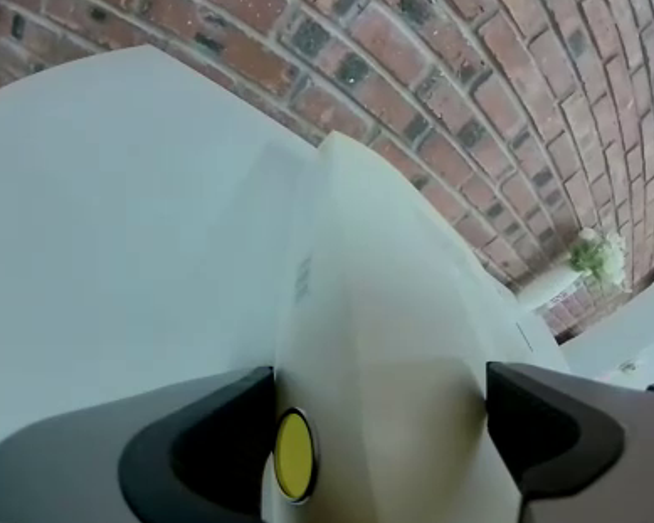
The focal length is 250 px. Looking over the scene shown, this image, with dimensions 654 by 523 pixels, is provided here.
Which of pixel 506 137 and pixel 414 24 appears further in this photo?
pixel 506 137

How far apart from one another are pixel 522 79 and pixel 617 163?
36.4 cm

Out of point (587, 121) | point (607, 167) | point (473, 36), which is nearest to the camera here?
point (473, 36)

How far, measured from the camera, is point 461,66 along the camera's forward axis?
0.832 ft

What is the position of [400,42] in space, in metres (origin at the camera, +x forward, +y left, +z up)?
(0.245, -0.077, 0.274)

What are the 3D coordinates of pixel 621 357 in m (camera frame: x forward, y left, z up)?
(0.665, -1.361, -0.506)

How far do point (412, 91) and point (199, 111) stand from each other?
10.57 inches

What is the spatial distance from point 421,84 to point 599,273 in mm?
592

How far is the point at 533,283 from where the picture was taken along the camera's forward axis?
21.87 inches

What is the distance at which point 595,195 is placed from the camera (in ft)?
1.23

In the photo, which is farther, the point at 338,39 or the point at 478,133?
the point at 478,133

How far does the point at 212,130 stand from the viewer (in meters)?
0.26

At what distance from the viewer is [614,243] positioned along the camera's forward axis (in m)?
0.34

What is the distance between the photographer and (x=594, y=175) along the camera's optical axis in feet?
1.10

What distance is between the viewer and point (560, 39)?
0.19 m

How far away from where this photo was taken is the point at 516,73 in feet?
0.80

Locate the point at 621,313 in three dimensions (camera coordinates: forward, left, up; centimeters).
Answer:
(72.5, -143.3, -29.6)

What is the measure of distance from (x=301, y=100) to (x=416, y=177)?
0.21m

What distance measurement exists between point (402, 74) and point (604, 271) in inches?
24.17

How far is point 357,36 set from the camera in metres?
0.24

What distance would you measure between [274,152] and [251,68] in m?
0.12

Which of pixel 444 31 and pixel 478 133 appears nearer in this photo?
pixel 444 31

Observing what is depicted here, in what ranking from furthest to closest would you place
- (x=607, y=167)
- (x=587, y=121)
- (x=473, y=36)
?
(x=607, y=167) → (x=587, y=121) → (x=473, y=36)
